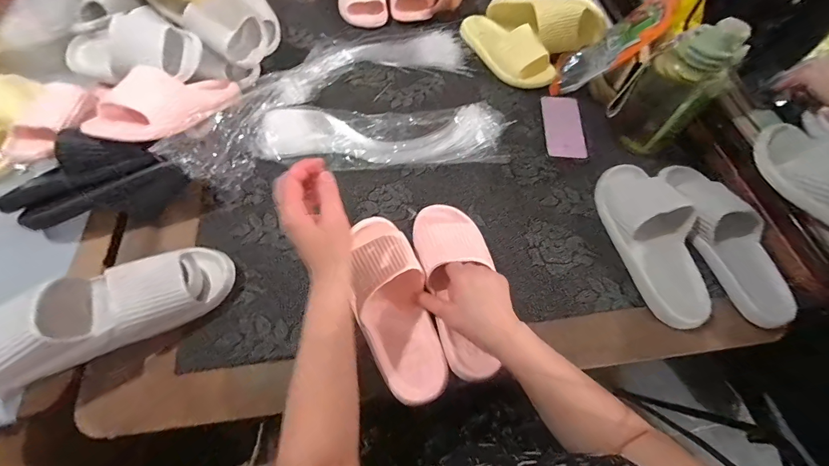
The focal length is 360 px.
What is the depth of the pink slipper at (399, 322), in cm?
48.2
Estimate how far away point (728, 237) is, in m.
0.51
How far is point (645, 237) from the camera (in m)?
0.51
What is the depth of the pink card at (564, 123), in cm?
67.4
